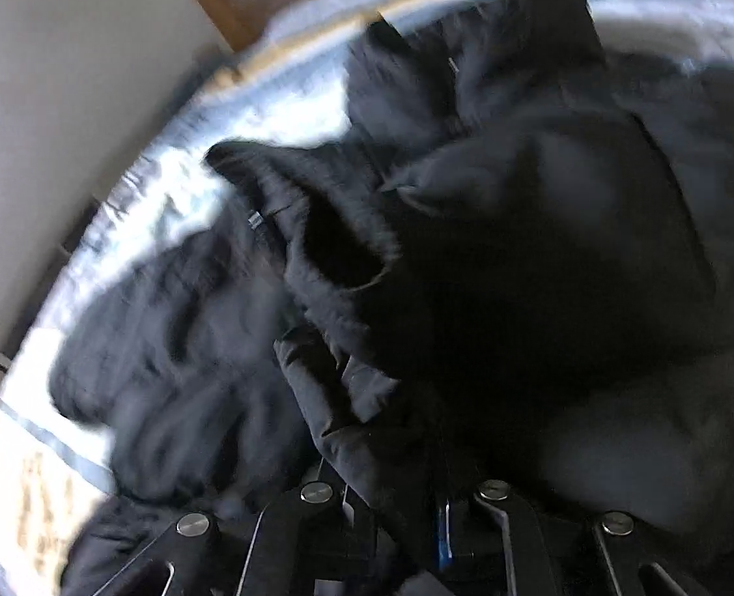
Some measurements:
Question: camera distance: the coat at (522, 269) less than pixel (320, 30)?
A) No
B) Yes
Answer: B

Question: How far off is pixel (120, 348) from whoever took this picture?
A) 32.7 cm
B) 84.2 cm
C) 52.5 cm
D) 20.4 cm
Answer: A

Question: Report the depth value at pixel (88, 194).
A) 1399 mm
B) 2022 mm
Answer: A

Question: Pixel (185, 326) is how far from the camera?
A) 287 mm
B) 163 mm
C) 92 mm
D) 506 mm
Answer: A

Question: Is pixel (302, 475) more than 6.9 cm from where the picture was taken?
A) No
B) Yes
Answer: B

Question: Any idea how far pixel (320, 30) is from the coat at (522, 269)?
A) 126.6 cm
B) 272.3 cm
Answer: A

